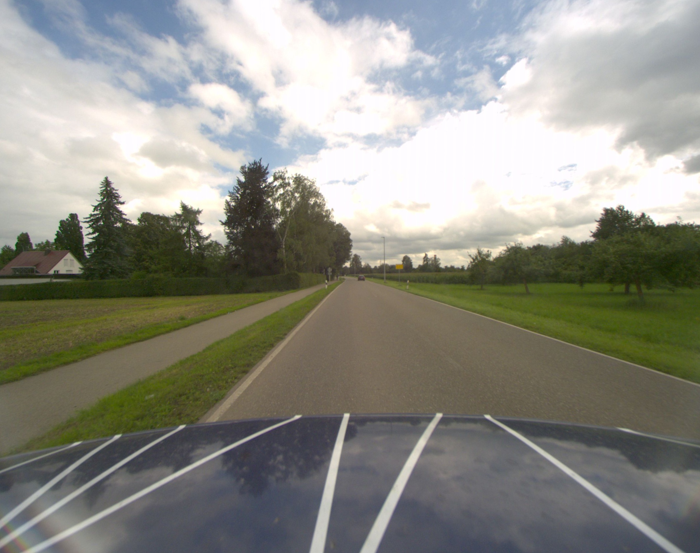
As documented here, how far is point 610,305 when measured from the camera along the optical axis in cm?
1686

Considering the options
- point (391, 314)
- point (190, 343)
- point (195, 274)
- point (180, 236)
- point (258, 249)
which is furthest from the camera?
point (195, 274)

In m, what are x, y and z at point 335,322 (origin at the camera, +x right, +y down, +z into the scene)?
(-0.51, 1.57, 9.30)

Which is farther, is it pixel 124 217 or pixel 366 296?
pixel 124 217

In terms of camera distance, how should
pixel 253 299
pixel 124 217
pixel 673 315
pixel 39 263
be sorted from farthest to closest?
pixel 39 263, pixel 124 217, pixel 253 299, pixel 673 315

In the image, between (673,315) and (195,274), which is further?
(195,274)

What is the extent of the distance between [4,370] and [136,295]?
141 ft

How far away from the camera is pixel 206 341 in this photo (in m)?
9.17

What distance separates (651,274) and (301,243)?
3498cm

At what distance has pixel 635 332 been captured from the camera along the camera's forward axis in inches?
317

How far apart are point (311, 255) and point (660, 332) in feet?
130

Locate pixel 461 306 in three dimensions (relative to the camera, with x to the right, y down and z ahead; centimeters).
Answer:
(546, 148, 1349)

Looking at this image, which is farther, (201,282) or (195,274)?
(195,274)

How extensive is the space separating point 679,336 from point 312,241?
142 feet

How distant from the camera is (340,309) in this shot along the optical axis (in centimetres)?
1236

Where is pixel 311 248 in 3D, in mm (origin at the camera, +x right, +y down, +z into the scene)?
(-6326, -4575, 44310)

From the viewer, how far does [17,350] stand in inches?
369

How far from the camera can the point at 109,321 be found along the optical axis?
1598 centimetres

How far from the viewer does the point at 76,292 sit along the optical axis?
143 ft

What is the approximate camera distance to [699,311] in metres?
14.7

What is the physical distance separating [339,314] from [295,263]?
32.8 metres

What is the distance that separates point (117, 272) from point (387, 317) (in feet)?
204

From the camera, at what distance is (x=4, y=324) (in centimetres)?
1741
